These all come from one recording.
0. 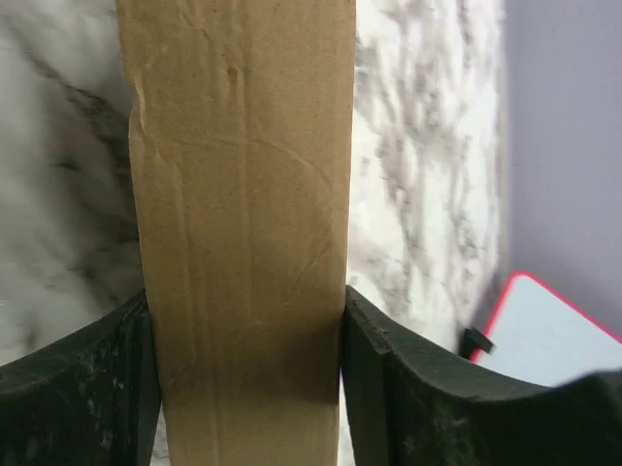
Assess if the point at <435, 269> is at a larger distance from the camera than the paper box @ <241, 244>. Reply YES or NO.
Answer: YES
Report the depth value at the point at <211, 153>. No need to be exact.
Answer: 103 millimetres
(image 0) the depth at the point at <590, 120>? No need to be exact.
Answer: 482 millimetres
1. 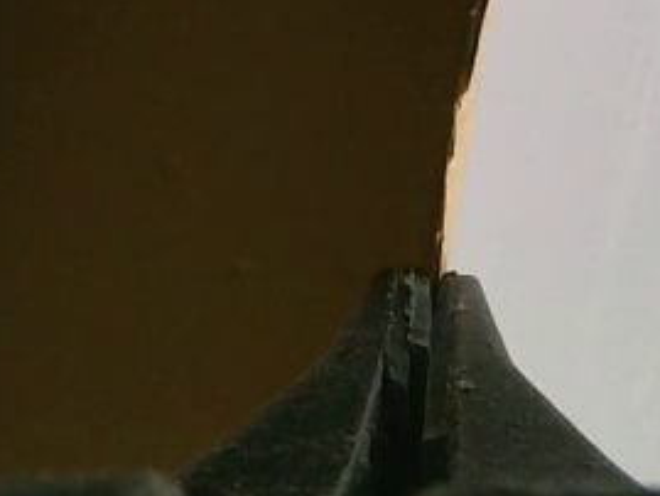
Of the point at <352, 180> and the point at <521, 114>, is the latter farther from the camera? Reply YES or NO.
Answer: YES
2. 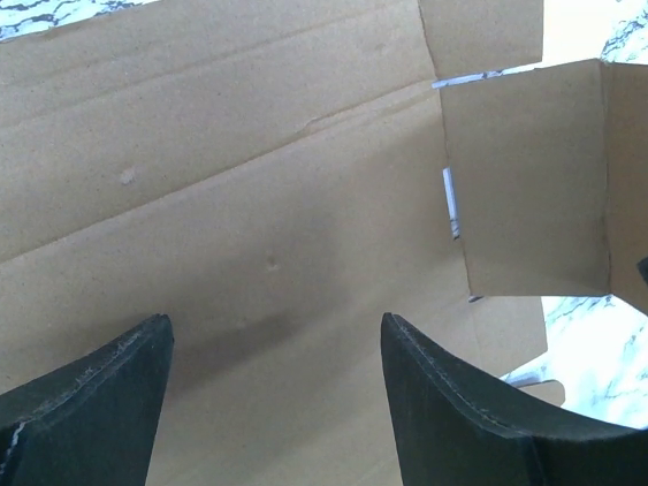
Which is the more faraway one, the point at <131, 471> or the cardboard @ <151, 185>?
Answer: The cardboard @ <151, 185>
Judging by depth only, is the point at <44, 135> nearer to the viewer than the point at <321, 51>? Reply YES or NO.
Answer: YES
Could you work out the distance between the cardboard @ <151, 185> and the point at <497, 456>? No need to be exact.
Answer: 114 millimetres
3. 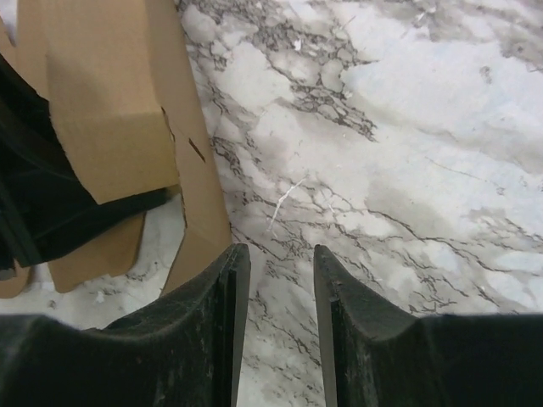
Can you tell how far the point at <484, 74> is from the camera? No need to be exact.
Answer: 226 millimetres
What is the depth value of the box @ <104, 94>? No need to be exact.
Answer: 166 millimetres
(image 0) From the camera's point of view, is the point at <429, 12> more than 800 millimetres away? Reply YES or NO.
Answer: NO
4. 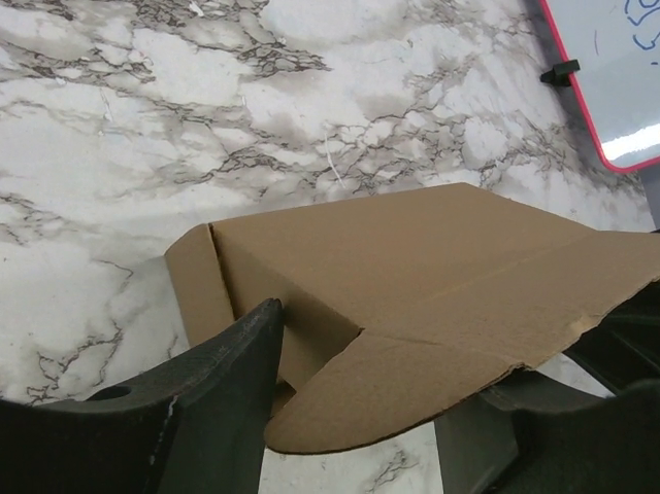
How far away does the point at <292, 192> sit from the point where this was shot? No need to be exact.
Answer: 272 millimetres
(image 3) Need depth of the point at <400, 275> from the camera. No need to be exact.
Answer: 211 millimetres
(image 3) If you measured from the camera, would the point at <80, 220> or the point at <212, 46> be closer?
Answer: The point at <80, 220>
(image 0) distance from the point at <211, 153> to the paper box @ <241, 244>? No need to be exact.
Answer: 24 millimetres
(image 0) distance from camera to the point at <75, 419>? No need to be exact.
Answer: 71 millimetres
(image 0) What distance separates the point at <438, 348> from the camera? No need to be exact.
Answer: 91 millimetres
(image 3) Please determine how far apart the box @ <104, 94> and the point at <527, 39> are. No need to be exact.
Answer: 251 millimetres
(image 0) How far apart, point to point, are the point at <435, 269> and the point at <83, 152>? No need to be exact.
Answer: 350 millimetres
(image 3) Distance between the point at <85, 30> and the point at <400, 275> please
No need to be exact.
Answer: 208 millimetres
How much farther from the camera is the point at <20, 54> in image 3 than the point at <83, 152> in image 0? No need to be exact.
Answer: 155 millimetres
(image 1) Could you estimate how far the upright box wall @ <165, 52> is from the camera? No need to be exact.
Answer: 194 millimetres
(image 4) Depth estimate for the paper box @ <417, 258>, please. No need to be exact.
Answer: 167 millimetres
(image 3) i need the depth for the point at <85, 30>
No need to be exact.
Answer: 178 millimetres
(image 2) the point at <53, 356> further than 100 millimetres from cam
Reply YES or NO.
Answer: YES
